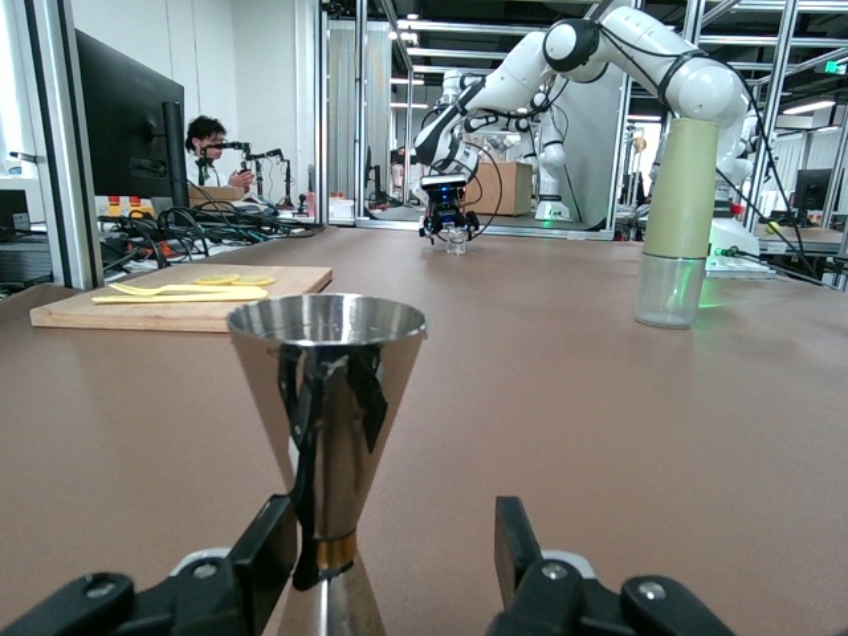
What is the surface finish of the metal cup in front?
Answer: Shiny and mirror-like
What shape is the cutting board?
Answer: Flat and rectangular
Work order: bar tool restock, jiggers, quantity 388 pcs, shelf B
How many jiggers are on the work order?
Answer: 388 pcs
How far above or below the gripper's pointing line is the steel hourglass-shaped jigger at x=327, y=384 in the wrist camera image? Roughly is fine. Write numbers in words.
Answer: fifty-seven millimetres up
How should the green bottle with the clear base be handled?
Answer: Grip its body gently, keep upright
